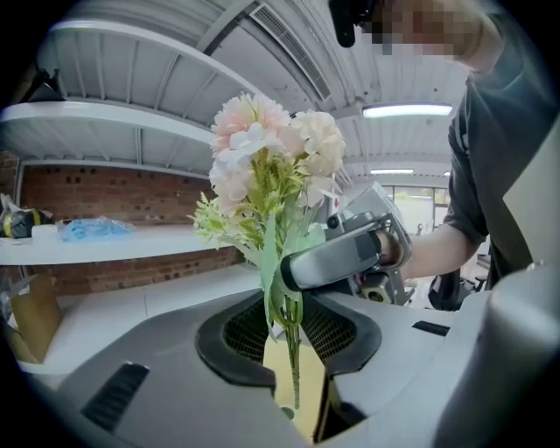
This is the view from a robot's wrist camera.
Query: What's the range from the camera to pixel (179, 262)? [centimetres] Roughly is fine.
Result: 88 cm
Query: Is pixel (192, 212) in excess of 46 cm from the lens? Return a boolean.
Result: true
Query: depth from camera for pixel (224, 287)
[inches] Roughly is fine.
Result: 33 in
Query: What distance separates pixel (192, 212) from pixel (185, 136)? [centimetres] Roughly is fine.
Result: 74 cm
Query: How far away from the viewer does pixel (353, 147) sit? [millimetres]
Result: 2675 mm
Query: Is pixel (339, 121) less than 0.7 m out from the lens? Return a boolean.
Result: false
